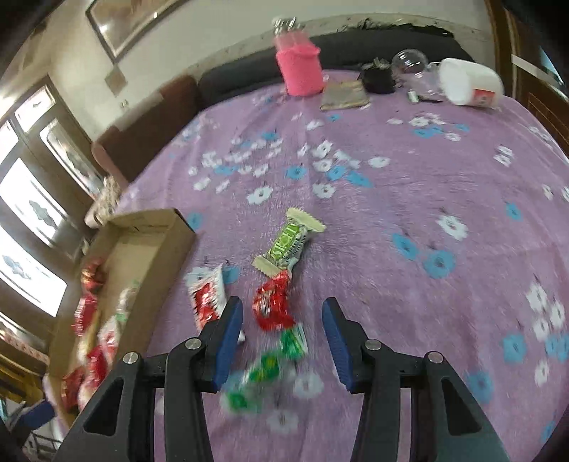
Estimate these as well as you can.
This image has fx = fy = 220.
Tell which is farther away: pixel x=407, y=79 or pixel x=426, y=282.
Pixel x=407, y=79.
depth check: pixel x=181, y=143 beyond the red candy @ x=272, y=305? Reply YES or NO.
YES.
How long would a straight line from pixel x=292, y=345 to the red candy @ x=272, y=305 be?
2.8 centimetres.
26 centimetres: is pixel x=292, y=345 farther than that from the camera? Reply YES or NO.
NO.
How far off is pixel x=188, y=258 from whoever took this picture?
20.3 centimetres.
